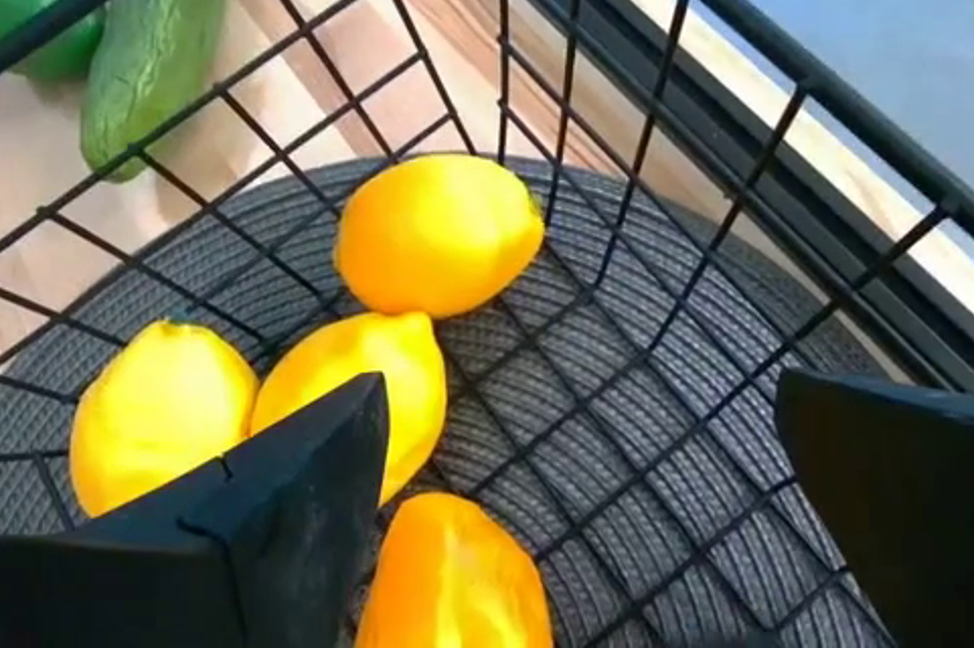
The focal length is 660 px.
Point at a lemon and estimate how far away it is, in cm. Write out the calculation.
Pixel: (442, 223)
Endpoints: (345, 281), (526, 190)
Size in pixels = sqrt((526 - 345)^2 + (281 - 190)^2) = 203 px
Physical size: about 6.4 cm
Depth = focal length * physical size / size in pixels = 660 * 6.4 / 203 = 20.8 cm
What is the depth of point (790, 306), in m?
0.224
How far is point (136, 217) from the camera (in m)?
0.275
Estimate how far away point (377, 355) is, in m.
0.186
